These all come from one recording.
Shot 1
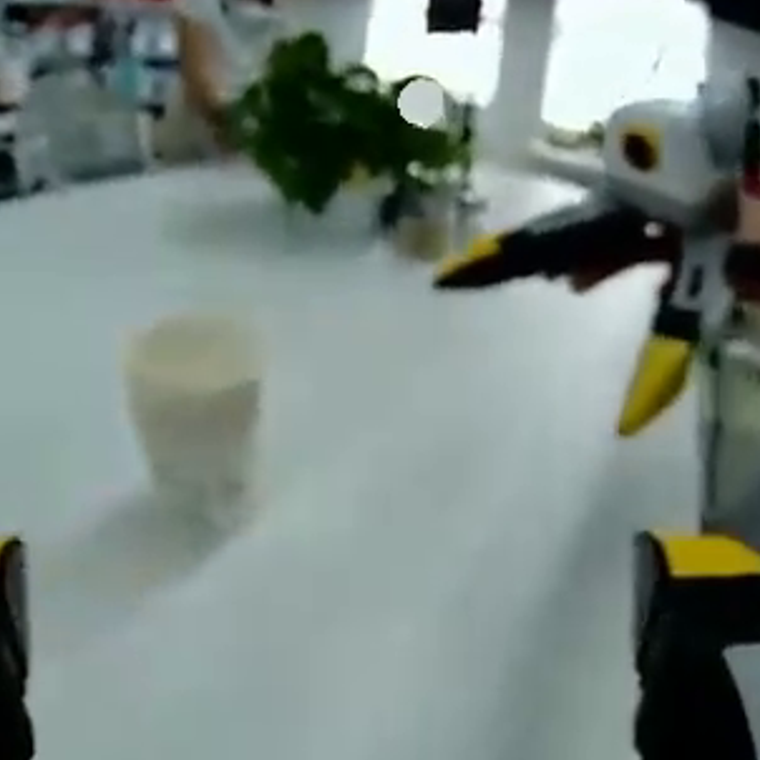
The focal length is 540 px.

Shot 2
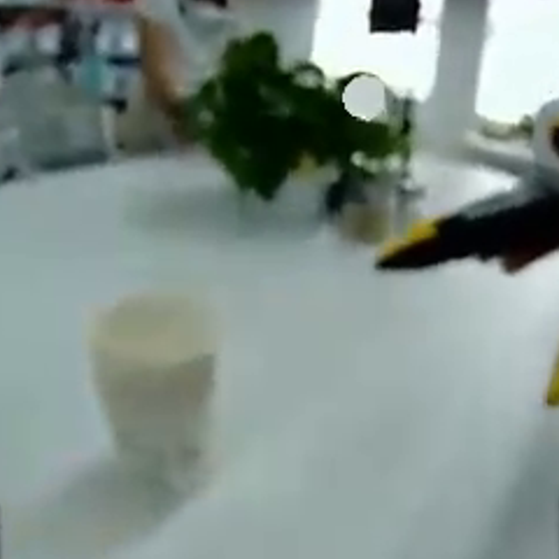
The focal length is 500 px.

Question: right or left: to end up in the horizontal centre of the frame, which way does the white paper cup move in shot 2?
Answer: right

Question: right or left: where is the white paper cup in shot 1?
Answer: left

